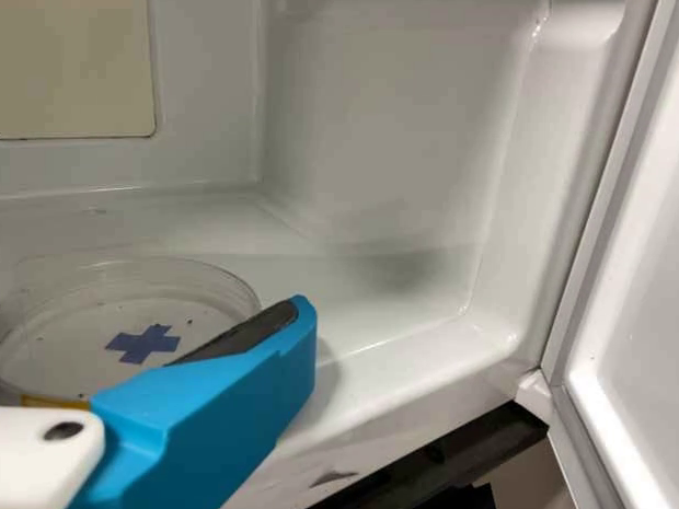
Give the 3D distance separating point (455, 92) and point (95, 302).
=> 18.3 cm
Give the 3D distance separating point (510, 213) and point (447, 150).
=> 4.6 cm
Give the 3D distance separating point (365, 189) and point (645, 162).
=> 15.7 cm
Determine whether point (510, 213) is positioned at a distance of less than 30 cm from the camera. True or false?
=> true
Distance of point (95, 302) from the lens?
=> 20.3 cm
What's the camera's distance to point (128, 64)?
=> 32.1 cm
